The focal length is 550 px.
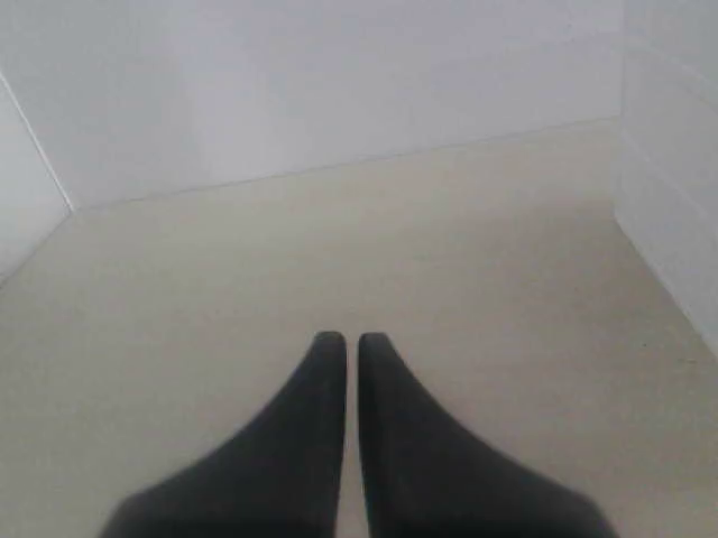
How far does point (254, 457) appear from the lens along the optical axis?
2.66 inches

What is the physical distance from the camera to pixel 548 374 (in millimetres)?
295

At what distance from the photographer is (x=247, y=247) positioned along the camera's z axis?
0.470 m

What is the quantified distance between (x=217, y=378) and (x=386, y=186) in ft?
0.865

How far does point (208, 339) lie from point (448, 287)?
0.165 m

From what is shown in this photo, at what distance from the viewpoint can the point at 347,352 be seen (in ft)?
0.336

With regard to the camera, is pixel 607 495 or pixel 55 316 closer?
pixel 607 495

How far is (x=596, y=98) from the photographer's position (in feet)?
1.856

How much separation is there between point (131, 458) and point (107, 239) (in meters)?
0.294

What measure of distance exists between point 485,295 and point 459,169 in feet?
0.664

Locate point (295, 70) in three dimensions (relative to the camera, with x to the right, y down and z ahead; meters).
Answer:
(-0.059, -0.168, 0.533)

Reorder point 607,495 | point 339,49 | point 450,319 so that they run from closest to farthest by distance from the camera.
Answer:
1. point 607,495
2. point 450,319
3. point 339,49

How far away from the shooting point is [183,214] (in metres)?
0.552

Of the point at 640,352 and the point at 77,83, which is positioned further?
the point at 77,83

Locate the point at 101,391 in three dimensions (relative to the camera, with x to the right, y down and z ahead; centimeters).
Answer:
(-15.8, 9.1, 34.4)

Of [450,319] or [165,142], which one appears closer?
[450,319]

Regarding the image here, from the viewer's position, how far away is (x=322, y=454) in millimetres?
69

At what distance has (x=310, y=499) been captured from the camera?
0.186ft

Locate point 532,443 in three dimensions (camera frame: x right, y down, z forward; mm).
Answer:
(83, 95, 264)

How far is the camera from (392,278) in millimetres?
395

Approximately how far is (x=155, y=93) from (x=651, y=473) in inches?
19.89

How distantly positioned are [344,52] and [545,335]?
337 mm

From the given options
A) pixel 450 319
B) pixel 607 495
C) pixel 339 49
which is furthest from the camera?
pixel 339 49
